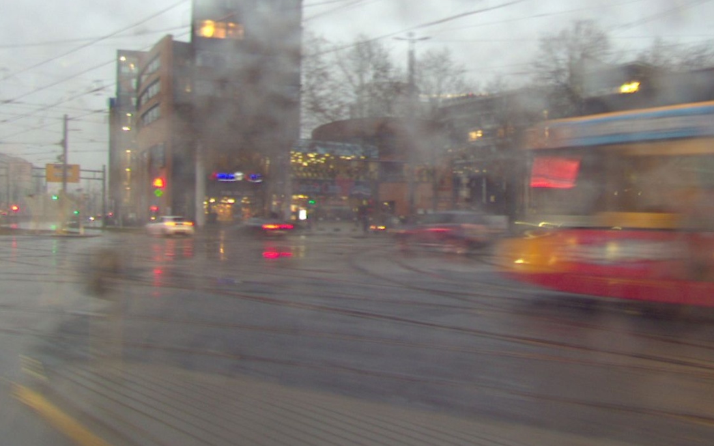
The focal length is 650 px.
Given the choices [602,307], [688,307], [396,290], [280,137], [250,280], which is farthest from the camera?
[280,137]

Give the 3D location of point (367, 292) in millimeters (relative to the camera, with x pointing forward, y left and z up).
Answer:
(12216, -207, -1266)

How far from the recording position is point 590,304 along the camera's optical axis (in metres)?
10.2

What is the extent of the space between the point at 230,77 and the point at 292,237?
926 inches

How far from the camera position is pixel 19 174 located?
251 ft

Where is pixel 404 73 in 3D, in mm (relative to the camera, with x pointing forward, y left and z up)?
(70984, -5298, 16070)

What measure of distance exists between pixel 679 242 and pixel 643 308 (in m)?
1.22

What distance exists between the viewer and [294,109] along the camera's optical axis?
5741cm

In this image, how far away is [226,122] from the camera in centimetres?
5756

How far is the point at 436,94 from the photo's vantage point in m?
72.2

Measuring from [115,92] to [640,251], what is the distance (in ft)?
70.7

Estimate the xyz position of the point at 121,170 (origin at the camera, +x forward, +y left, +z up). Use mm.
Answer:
(71690, 25583, 5574)

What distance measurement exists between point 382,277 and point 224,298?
17.1ft

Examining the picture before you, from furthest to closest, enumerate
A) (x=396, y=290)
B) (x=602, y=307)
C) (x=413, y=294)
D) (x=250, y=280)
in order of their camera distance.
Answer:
(x=250, y=280), (x=396, y=290), (x=413, y=294), (x=602, y=307)

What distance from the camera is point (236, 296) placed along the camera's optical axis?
11601 millimetres

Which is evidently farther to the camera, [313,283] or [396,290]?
[313,283]

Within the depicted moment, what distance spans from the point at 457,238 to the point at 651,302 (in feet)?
51.5

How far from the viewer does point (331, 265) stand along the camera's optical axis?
18.9m

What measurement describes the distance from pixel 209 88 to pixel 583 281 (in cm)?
5059

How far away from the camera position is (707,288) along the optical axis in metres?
8.47

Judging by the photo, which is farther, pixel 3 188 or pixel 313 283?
pixel 3 188

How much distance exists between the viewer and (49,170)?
256 feet

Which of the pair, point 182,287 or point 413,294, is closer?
point 413,294
